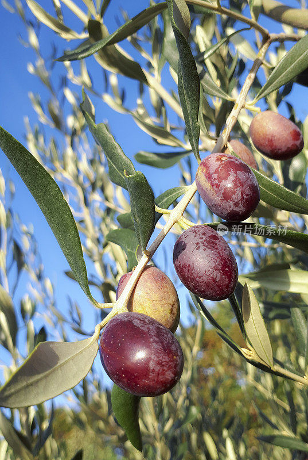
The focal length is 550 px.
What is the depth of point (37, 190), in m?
0.152
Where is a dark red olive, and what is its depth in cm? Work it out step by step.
Position in the image: (140, 354)
Edge pixels: (108, 322), (172, 386)
Apparent size = sqrt((172 - 108)^2 + (386 - 322)^2) = 91 px
Actual size ≈ 2.3 cm
Distance from the camera = focal length * actual size / apparent size = 550 * 2.3 / 91 = 13.9 cm
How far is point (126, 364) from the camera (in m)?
0.138
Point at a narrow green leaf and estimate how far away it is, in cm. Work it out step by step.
Position in the image: (117, 34)
Edge pixels: (57, 60), (166, 5)
Apparent size = sqrt((166 - 57)^2 + (60 - 5)^2) = 122 px
Actual size ≈ 4.8 cm
Distance from the camera = focal length * actual size / apparent size = 550 * 4.8 / 122 = 21.6 cm
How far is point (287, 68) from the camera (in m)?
0.201
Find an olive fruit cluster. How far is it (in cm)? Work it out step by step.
Position in the image: (193, 263)
Edge pixels: (120, 384), (278, 115)
Apparent size = sqrt((278 - 120)^2 + (384 - 115)^2) = 312 px
Actual size ≈ 8.7 cm
Distance from the camera = focal length * actual size / apparent size = 550 * 8.7 / 312 = 15.3 cm
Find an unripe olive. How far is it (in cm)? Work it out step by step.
Position in the image: (154, 296)
Edge pixels: (125, 273), (179, 320)
Apparent size = sqrt((179 - 125)^2 + (320 - 273)^2) = 72 px
Actual size ≈ 2.0 cm
Distance from the camera = focal length * actual size / apparent size = 550 * 2.0 / 72 = 15.3 cm
